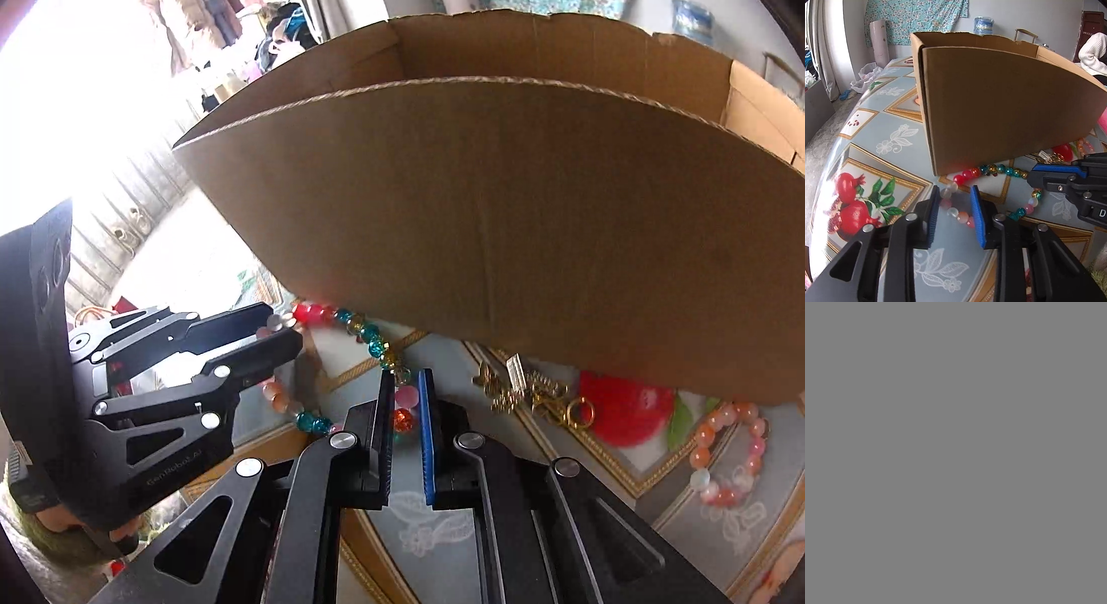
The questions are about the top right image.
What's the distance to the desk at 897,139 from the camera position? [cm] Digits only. 16.8
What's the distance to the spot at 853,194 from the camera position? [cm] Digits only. 11.7
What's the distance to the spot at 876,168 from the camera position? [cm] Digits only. 13.9
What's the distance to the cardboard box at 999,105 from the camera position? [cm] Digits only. 8.7
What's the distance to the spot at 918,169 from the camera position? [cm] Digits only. 14.4
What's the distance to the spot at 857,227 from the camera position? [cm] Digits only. 9.7
